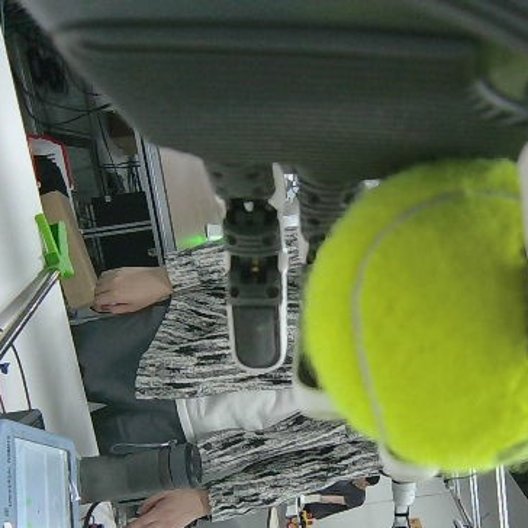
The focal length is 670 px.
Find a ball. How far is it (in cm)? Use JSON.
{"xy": [418, 325], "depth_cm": 10.1}
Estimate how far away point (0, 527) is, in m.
0.709
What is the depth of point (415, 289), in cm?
10.0
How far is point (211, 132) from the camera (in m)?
0.092
